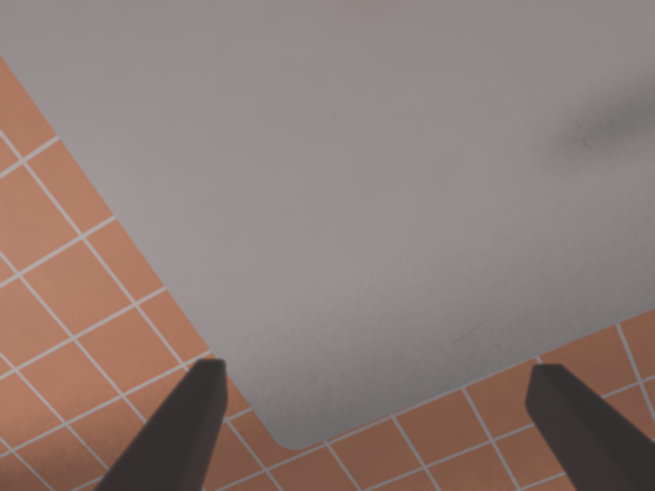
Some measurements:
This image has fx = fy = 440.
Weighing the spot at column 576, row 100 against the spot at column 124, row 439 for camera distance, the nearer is the spot at column 576, row 100.
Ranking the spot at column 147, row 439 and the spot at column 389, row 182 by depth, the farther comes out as the spot at column 389, row 182.
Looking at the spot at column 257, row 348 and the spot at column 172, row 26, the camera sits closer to the spot at column 172, row 26.
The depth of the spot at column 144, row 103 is 16.0 cm.
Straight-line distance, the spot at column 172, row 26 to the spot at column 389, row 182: 9.4 cm.
